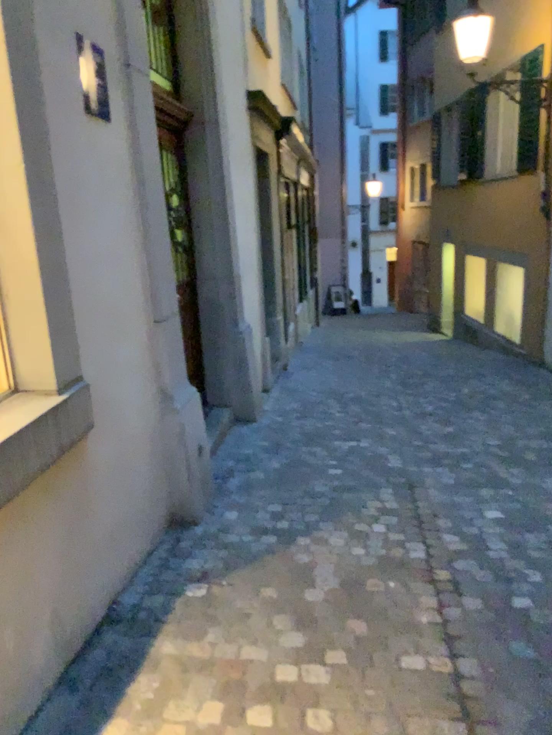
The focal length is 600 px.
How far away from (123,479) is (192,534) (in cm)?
64

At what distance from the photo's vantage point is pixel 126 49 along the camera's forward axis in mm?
2727

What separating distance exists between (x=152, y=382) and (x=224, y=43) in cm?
296

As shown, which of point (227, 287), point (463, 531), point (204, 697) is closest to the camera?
point (204, 697)

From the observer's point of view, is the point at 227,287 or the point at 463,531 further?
the point at 227,287

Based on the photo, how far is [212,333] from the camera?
4.95m

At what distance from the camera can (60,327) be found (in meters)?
2.06

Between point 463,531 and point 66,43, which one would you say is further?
point 463,531

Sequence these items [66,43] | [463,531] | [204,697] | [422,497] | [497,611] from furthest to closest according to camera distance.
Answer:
[422,497] → [463,531] → [497,611] → [66,43] → [204,697]

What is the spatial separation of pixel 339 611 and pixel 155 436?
124cm

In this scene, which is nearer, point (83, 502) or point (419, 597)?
point (83, 502)

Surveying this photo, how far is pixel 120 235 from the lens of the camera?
2619 millimetres

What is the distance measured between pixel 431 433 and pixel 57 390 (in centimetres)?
338

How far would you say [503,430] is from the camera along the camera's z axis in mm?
4809

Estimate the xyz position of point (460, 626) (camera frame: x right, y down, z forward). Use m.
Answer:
(0.69, 1.00, 2.26)

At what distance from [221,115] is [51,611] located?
3.80 metres

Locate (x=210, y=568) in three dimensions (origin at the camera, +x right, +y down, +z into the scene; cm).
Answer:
(-29, 94, 271)

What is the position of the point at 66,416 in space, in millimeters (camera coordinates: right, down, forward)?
(-692, 189, 2006)

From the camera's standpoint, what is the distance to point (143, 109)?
2.88 metres

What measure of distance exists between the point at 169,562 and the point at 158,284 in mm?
1346

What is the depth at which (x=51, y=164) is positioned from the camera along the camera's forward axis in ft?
6.49

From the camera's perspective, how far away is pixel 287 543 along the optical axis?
9.71ft

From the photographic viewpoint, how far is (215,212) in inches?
187
